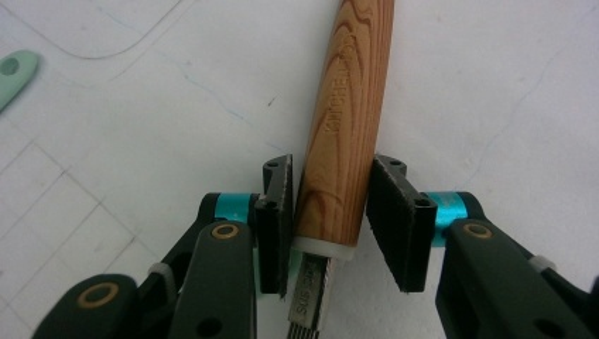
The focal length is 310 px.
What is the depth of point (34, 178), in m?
0.12
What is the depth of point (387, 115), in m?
0.12
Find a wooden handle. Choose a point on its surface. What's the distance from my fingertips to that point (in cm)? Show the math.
Where the fingertips would meet: at (324, 187), depth ~ 11.2 cm
Wooden handle: at (339, 153), depth ~ 9.1 cm
Ahead = object depth - fingertip depth = 9.1 - 11.2 = -2.1 cm
Right of the fingertips ~ 0.3 cm
Down from the fingertips ~ -1.1 cm
Straight-line distance = sqrt(ahead**2 + right**2 + down**2) = sqrt((-2.1)**2 + 0.3**2 + (-1.1)**2) = 2.4 cm
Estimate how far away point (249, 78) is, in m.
0.12
